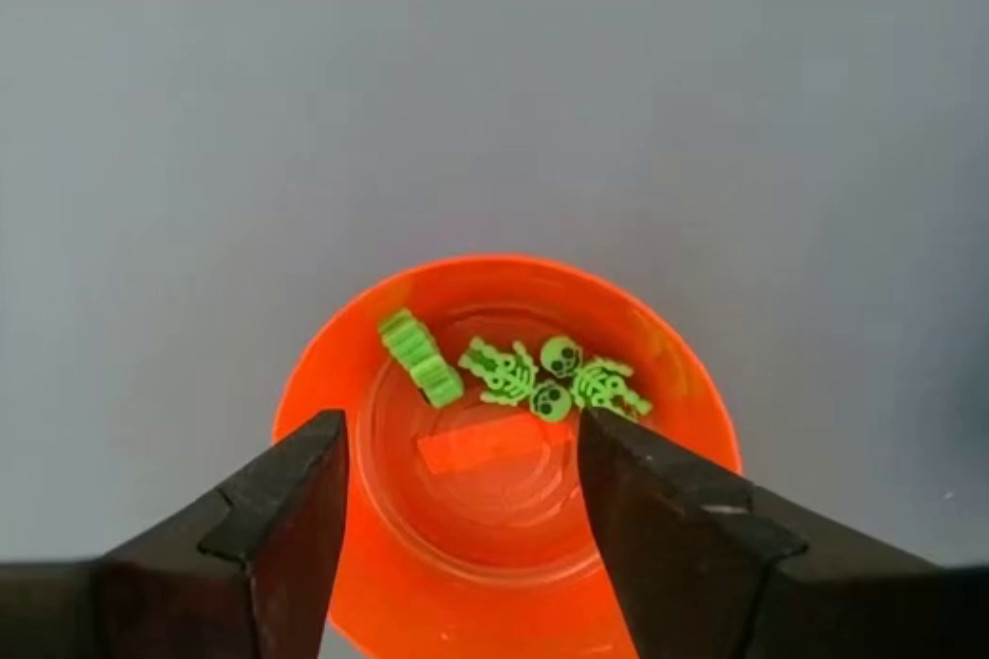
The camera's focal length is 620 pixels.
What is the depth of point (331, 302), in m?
0.204
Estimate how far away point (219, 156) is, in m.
0.207
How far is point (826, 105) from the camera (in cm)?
16.7
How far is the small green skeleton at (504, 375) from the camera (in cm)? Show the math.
Real size ~ 2.2 cm
Edges: (480, 338), (521, 400)
Apparent size = sqrt((521 - 480)**2 + (400 - 338)**2) = 74 px
Depth = focal length * real size / apparent size = 620 * 2.2 / 74 = 18.4 cm
